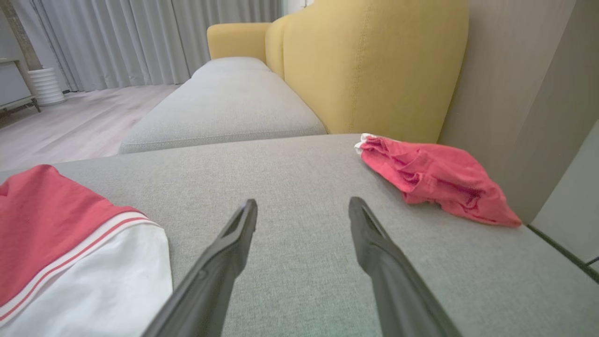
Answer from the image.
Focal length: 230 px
Does the spot at [307, 40] sit beyond the 35 cm mark from the camera? Write 1 for yes and 0 for no.
1
Between the spot at [263, 243] and the mustard-yellow sofa located at [375, 65], what's the distance? Tell me briefly.
Straight line: 50.6 cm.
The spot at [307, 40] from the spot at [397, 95], distance? Answer in a sentence.
I'd say 48.6 cm.
